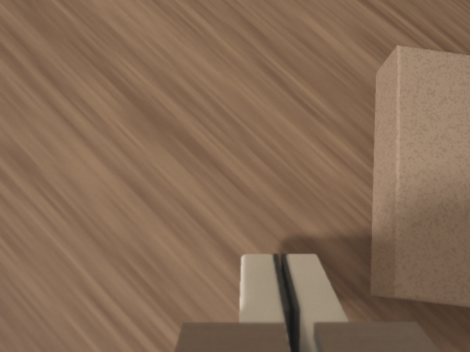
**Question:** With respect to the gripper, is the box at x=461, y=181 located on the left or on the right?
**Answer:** right

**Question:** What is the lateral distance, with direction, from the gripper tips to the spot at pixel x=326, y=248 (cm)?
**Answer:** 1.8 centimetres to the right

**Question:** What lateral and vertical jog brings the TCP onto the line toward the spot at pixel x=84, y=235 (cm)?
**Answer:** 6.6 centimetres to the left / 1.2 centimetres up

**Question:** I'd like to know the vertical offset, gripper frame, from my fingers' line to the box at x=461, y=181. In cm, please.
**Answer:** 3.2 centimetres up

